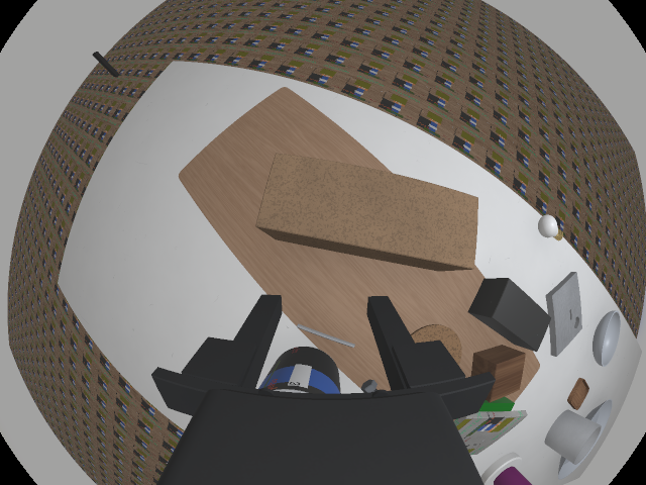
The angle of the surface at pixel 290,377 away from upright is 0°.
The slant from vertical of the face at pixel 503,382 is 90°.
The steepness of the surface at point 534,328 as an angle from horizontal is 0°.
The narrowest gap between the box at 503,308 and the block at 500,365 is 0.9cm.
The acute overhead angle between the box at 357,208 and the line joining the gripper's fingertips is 11°.
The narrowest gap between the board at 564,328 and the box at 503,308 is 5.2cm.
